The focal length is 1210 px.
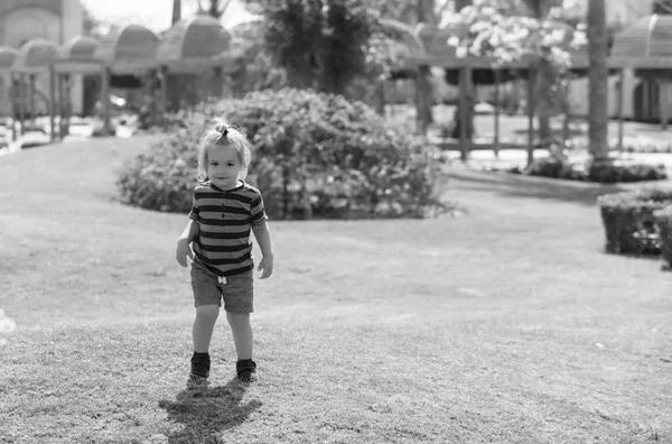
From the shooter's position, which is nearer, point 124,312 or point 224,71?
point 124,312

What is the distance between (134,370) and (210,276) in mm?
631

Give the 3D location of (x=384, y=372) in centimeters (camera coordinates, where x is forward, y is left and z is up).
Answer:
(632, -25, -79)

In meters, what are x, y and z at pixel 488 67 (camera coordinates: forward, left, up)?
(33.06, -4.18, 4.21)

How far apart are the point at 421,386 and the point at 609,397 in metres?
1.16

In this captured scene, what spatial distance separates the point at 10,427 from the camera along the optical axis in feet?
16.6

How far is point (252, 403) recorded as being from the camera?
5.48 m

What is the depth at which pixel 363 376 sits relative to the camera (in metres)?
6.15

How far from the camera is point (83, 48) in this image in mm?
38250

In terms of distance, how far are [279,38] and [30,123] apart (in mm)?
28745

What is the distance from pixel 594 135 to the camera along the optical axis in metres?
25.3

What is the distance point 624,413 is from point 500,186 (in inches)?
628

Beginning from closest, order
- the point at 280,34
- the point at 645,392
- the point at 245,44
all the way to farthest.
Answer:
the point at 645,392 < the point at 280,34 < the point at 245,44

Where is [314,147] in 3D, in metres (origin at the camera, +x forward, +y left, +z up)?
(16.97, 0.31, 1.04)

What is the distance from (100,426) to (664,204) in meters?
9.74

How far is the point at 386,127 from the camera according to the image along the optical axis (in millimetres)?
17828

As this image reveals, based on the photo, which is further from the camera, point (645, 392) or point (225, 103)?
point (225, 103)

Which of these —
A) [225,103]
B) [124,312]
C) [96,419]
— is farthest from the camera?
[225,103]

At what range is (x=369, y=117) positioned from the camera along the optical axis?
17812mm

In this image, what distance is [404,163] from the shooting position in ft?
57.2

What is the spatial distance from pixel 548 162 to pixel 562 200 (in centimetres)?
527

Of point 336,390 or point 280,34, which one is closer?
point 336,390

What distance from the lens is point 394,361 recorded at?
6.63 m
